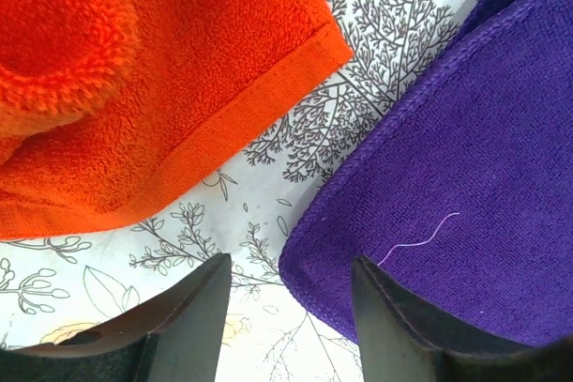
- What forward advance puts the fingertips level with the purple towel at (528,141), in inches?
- around 1.5 inches
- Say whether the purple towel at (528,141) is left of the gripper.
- no
